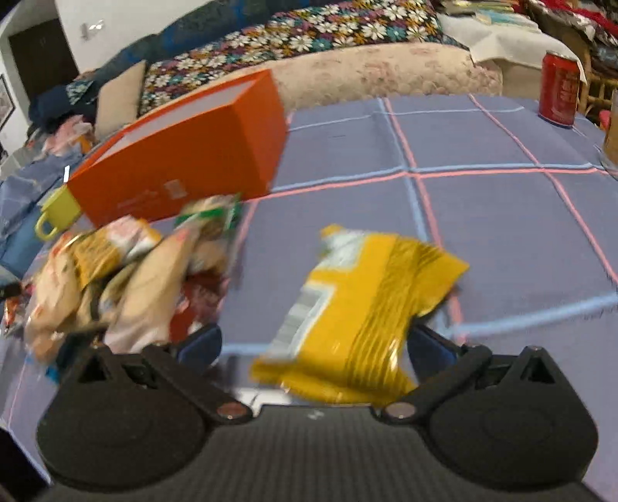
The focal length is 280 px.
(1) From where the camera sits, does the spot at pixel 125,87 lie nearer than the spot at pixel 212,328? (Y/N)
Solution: N
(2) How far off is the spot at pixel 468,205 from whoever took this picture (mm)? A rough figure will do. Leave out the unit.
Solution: 214
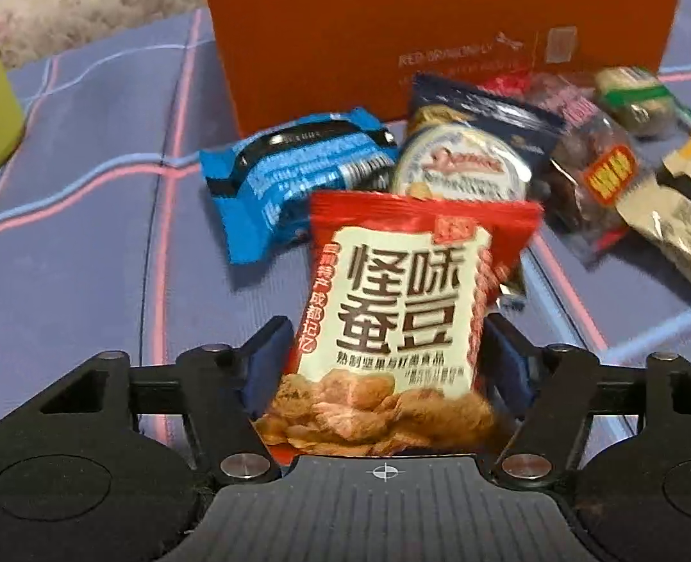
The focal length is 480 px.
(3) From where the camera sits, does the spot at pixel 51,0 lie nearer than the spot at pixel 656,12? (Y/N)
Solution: N
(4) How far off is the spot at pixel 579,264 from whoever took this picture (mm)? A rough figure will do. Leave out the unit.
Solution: 182
